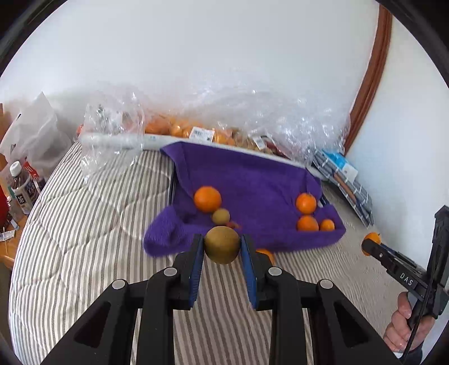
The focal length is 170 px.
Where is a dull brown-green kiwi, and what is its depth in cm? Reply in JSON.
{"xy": [222, 241], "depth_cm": 11.2}
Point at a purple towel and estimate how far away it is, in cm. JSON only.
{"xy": [259, 190], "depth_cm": 33.6}
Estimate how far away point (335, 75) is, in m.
0.426
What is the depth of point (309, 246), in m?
0.257
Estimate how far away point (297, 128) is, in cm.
43.3
